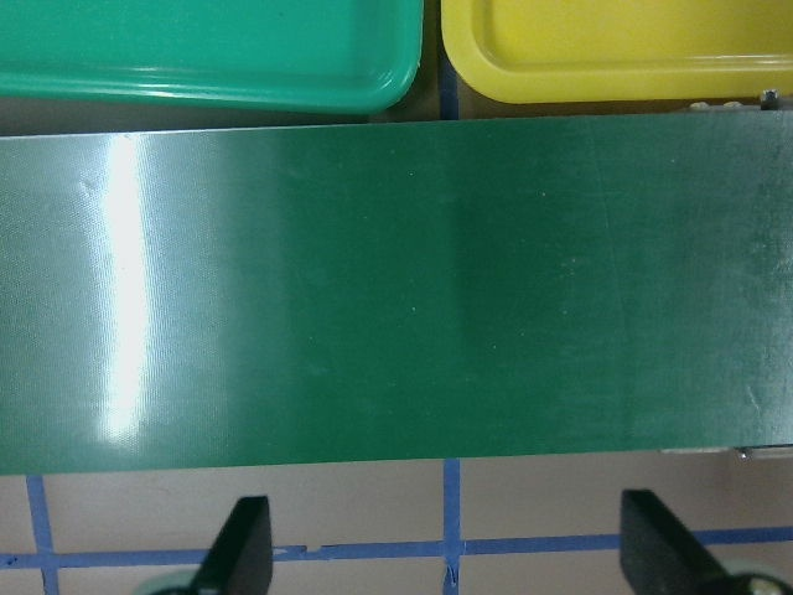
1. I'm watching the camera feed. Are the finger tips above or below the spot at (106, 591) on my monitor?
above
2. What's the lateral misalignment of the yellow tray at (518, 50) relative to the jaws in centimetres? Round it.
5 cm to the right
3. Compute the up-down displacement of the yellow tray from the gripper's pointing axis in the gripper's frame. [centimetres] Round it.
17 cm up
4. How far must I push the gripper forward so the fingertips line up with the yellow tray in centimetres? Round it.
16 cm
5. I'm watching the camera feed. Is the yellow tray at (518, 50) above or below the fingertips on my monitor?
above
